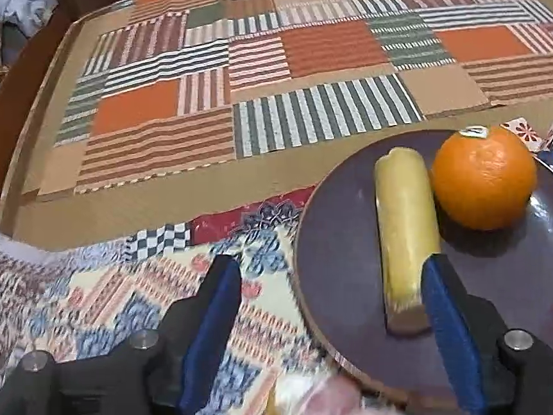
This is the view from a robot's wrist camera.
Query: If the cloth near [76, 314] must end up exactly halfway across the photo, which way does it travel, left or right?
a. right
b. left
Result: a.
Query: To reach the yellow wrapped cylinder near [405, 228] from the image centre, should the gripper move away from or towards the image's right edge?
a. away from
b. towards
Result: b.
Query: If the cloth near [76, 314] slid sideways at a constant speed, which way, right or left, would get it out of the photo later?
a. right
b. left
Result: a.
